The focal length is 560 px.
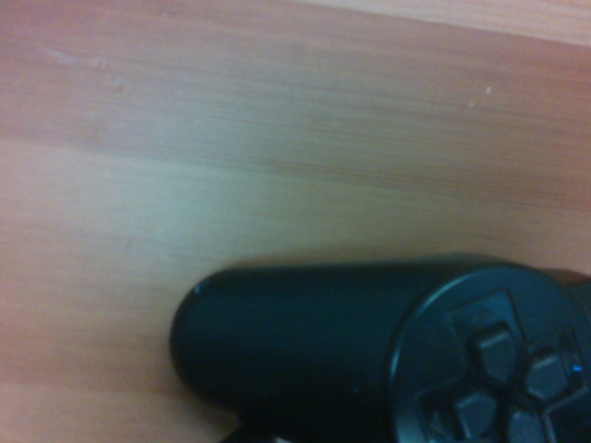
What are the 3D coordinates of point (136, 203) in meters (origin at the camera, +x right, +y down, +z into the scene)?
(-0.031, -0.003, 0.110)

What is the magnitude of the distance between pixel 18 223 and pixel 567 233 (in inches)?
4.36

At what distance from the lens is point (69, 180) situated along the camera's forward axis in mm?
109

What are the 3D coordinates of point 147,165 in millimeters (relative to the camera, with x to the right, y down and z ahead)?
(-29, -10, 110)

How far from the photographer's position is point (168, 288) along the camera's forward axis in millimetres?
111

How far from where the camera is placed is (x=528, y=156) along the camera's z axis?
118mm

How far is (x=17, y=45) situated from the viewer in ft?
0.35

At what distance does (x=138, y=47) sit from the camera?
110 millimetres

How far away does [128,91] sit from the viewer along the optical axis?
0.11m

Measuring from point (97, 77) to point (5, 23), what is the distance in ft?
0.06

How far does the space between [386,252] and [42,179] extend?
0.226ft

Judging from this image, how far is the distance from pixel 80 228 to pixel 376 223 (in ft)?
0.19

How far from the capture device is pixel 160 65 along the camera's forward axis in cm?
11.1

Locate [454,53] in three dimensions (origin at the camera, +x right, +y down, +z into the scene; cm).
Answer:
(3.2, -3.4, 11.6)

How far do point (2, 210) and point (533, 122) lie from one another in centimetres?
10.7

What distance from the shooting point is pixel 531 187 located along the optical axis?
0.388 feet

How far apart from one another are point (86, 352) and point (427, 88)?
8.6 centimetres

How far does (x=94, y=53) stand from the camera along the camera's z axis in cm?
10.9
